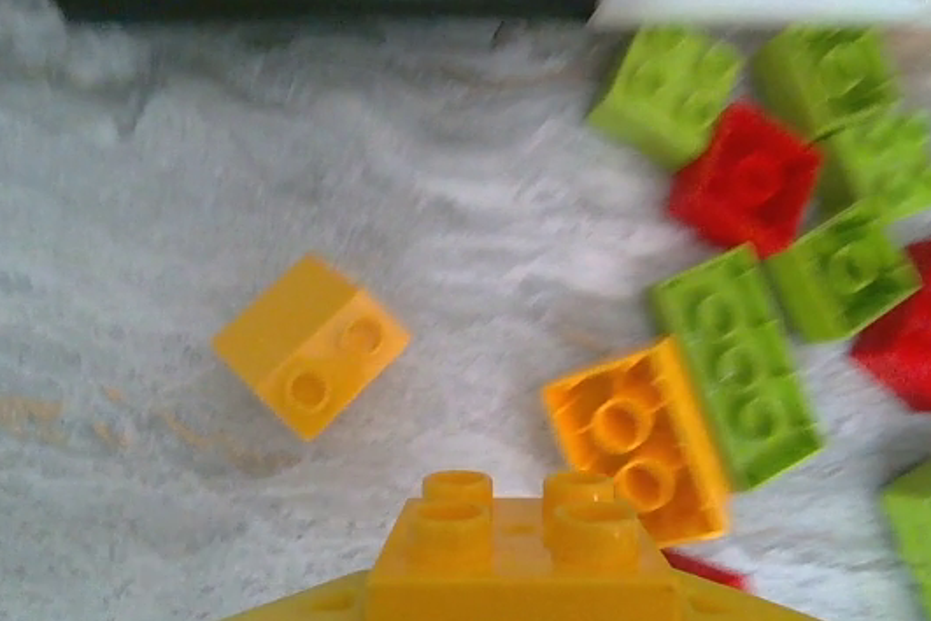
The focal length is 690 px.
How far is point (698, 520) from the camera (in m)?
0.165
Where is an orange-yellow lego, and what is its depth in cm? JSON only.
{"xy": [312, 341], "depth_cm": 14.5}
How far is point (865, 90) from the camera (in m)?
0.207
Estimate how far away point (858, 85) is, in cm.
20.6
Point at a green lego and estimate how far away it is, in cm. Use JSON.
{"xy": [717, 311], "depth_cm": 19.8}
